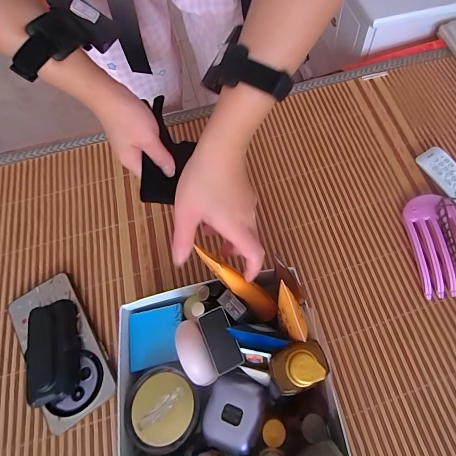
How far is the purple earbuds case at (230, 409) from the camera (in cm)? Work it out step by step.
Edge pixels: (245, 375), (221, 450)
True size ≈ 7.9 cm
Size in pixels = √((245 − 221)² + (450 − 375)²) = 79 px
Focal length ≈ 330 px
Distance from the camera = focal length × true size / size in pixels = 330 × 7.9 / 79 = 33.0 cm
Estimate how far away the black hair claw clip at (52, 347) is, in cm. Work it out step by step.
Edge pixels: (53, 302), (53, 403)
True size ≈ 12.0 cm
Size in pixels = 403 − 302 = 101 px
Distance from the camera = focal length × true size / size in pixels = 330 × 12.0 / 101 = 39.2 cm
